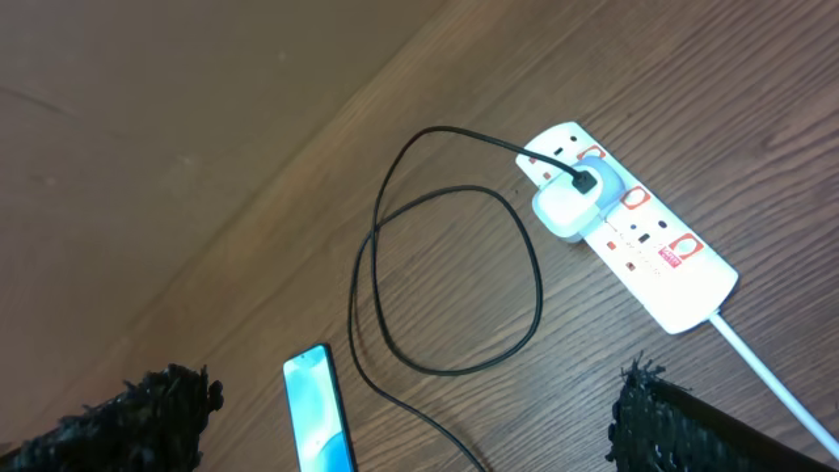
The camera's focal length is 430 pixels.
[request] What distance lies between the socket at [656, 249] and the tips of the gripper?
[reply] 305 mm
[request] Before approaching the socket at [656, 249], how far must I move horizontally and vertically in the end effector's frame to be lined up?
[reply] right: 188 mm; down: 78 mm
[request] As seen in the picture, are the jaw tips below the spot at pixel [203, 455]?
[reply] no
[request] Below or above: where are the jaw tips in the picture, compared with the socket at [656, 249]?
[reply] below
